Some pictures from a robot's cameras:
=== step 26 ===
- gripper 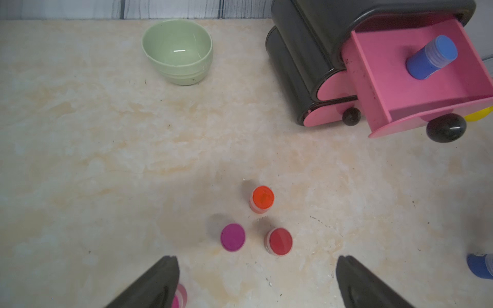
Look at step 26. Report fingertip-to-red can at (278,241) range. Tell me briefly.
About 13.2 cm.
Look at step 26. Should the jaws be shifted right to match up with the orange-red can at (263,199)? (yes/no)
yes
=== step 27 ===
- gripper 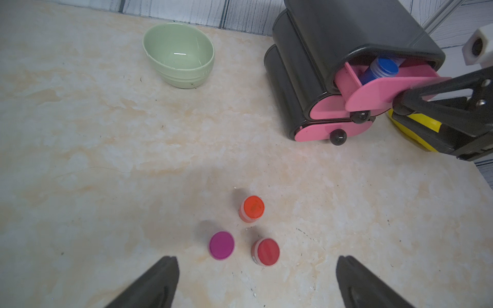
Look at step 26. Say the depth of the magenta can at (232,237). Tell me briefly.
Approximately 21.2 cm.
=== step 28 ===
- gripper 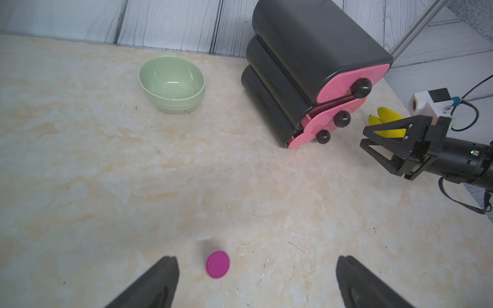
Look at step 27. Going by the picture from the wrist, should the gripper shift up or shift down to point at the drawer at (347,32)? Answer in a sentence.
It has to go up to point at the drawer at (347,32).
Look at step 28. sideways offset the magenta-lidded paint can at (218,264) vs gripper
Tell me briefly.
It comes to 4.3 cm left.
